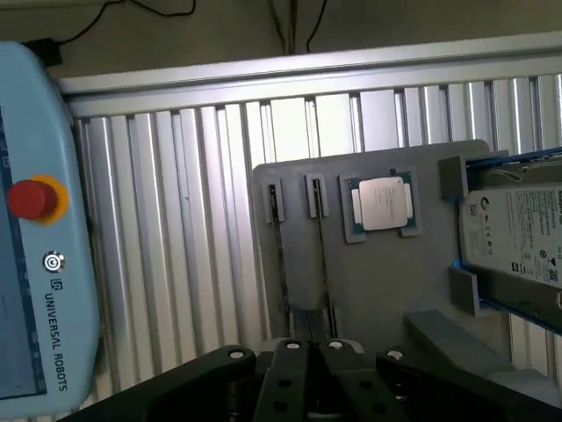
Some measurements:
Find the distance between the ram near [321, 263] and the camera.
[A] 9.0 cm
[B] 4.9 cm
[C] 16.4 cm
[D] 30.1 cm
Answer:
[D]
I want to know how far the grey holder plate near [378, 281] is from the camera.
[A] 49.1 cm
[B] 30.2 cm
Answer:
[B]
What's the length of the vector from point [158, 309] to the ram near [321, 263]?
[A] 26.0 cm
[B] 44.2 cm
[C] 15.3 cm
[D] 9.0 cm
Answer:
[C]
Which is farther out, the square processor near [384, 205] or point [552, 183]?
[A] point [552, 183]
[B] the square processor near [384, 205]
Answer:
[B]
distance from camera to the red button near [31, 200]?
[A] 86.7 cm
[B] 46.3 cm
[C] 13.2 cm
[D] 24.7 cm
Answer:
[D]
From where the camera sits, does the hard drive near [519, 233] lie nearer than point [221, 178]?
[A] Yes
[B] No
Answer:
[A]
